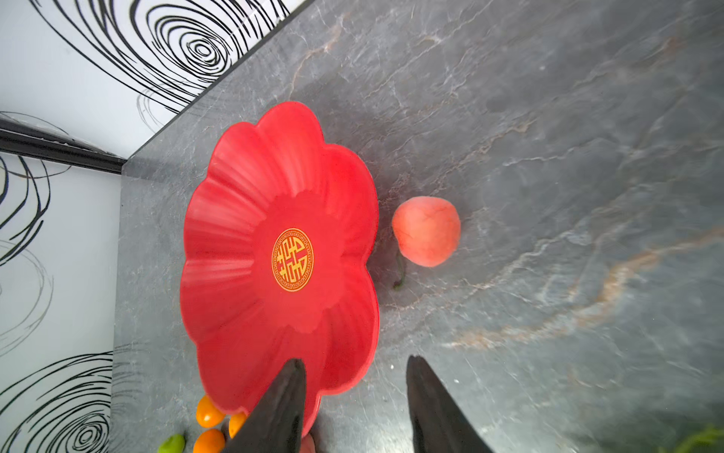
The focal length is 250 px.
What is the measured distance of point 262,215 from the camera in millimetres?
290

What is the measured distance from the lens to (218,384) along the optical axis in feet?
0.787

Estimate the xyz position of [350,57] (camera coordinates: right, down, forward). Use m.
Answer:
(-0.003, -0.149, 0.243)

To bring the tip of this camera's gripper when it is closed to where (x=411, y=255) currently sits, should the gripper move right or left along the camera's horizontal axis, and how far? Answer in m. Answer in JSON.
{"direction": "right", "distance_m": 0.035}

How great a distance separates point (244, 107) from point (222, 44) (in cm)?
11.7

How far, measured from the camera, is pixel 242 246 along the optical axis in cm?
29.8

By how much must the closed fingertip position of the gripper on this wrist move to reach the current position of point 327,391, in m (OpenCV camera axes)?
(-0.018, 0.050, 0.070)

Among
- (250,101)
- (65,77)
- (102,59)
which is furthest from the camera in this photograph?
(65,77)

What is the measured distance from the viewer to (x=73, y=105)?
46.2cm

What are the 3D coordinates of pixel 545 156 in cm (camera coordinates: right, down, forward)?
(11.7, -3.9, 15.5)

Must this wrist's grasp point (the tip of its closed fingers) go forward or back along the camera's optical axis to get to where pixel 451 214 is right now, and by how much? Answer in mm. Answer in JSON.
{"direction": "forward", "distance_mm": 60}

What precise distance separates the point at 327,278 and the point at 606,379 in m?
0.189

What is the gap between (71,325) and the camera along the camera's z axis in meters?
0.523

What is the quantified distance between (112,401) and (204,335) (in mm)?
455

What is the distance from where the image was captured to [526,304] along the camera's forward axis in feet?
0.503

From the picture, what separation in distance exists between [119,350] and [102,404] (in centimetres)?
15.5

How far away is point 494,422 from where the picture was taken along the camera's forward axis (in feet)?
0.516

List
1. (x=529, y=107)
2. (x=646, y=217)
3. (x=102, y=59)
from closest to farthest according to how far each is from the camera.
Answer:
(x=646, y=217) < (x=529, y=107) < (x=102, y=59)

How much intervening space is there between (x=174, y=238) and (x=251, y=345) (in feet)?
0.848

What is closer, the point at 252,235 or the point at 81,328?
the point at 252,235

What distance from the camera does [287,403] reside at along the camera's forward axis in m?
0.073

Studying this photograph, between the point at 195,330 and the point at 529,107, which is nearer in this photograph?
the point at 529,107

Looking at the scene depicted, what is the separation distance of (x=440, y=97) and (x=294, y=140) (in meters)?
0.124

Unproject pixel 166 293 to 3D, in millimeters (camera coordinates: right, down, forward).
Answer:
(-303, 102, 410)

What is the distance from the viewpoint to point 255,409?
7.0 cm

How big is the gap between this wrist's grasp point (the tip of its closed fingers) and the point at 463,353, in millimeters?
108

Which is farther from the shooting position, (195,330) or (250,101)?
(250,101)
